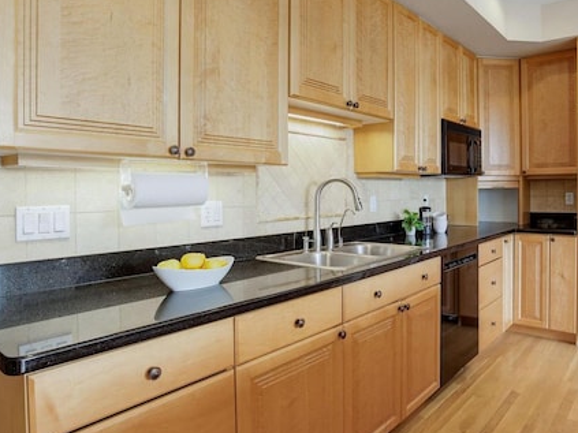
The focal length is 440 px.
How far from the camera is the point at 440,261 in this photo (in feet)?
7.51

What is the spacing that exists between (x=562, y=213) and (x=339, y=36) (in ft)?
8.68

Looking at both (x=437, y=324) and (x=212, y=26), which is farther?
(x=437, y=324)

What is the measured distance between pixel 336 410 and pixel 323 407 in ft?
0.28

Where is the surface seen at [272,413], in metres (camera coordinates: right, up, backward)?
(-0.05, -0.62, -1.39)

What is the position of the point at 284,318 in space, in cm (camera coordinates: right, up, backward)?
(-1, -33, -143)

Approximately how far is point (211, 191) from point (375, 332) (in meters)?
0.91

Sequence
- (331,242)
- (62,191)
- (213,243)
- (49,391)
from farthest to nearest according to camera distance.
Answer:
(331,242) > (213,243) > (62,191) > (49,391)

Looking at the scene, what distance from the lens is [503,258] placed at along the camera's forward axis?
313 cm

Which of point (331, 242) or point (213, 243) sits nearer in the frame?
point (213, 243)

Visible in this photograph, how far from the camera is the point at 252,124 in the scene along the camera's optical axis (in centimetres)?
168

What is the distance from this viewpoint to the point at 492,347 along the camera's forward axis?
10.2ft

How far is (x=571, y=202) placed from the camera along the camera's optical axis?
11.2 ft

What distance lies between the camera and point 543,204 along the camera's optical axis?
3.57 m

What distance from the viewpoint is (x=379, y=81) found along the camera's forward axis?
7.52 feet

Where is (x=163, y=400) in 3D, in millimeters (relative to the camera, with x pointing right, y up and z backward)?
(-302, -452, -1126)

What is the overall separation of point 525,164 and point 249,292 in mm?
2946

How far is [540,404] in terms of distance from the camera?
2.24m

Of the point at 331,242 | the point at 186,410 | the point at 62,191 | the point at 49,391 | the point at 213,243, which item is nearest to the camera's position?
the point at 49,391

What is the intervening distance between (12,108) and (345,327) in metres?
1.22

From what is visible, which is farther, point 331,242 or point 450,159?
point 450,159

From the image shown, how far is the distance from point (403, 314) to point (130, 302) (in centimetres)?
120

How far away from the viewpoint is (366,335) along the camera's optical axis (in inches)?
69.5
